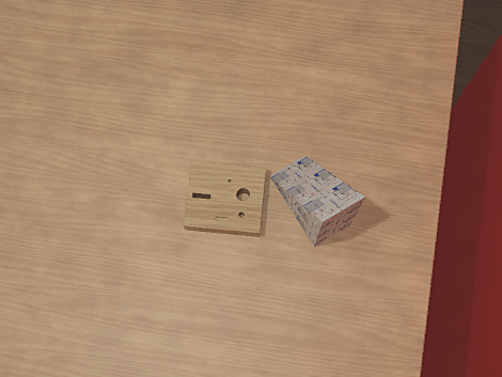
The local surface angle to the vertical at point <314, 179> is 39 deg.
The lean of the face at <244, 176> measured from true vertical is 90 deg.
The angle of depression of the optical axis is 74 deg.
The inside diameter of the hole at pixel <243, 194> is 2cm.
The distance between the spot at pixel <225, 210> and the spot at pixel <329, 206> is 18cm.
